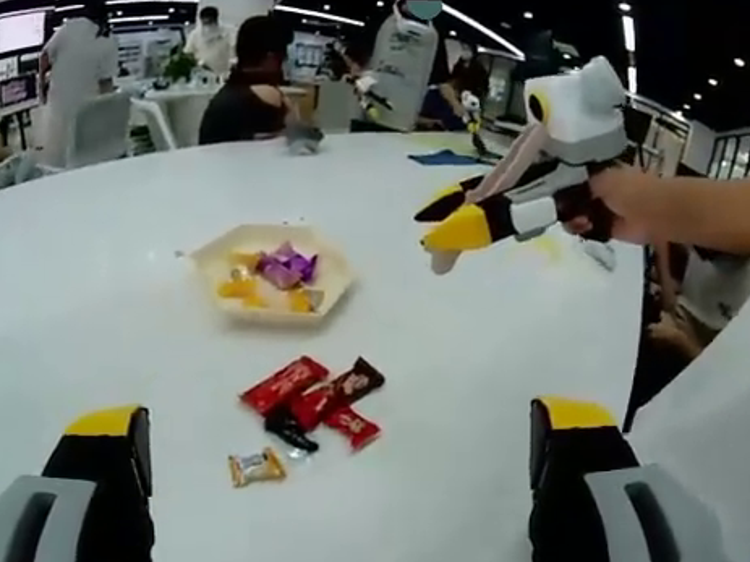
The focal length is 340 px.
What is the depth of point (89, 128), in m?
1.14
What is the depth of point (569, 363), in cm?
35.5
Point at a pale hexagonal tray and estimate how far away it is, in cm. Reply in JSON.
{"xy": [250, 238], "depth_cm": 50.5}
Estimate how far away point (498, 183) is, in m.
0.23
